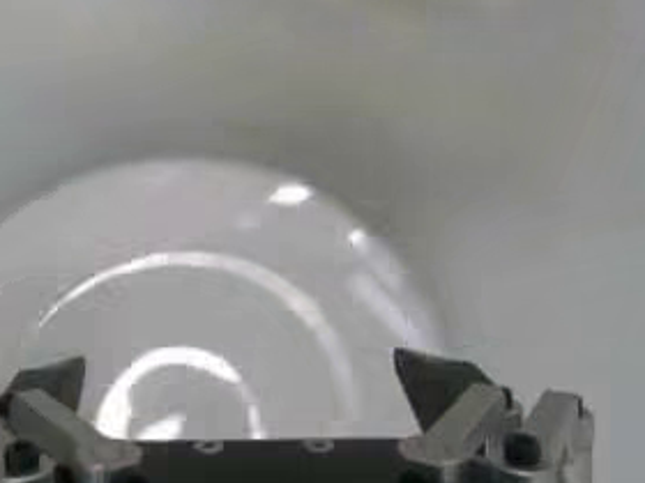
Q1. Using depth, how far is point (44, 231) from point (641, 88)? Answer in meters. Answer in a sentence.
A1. Between point (44, 231) and point (641, 88), the distance is 0.392 m.

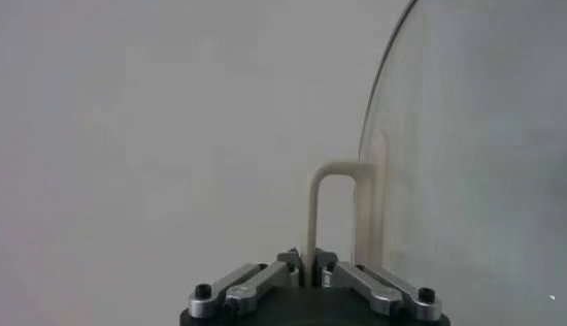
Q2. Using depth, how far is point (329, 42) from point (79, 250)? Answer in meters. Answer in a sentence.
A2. Between point (329, 42) and point (79, 250), the distance is 0.539 m.

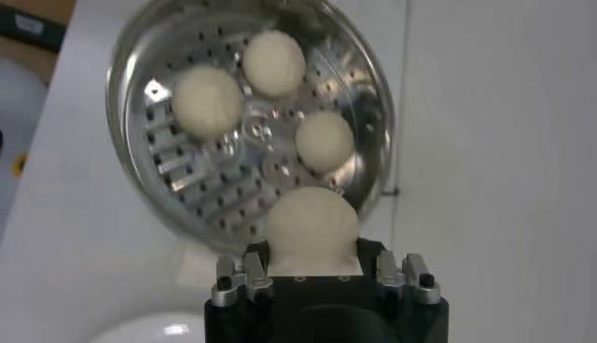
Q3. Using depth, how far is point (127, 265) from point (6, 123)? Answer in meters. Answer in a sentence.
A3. Between point (127, 265) and point (6, 123), the distance is 0.724 m.

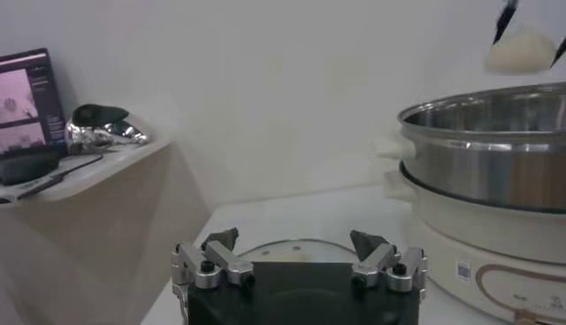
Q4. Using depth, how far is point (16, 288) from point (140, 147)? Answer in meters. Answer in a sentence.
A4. Between point (16, 288) and point (140, 147), the distance is 0.714 m.

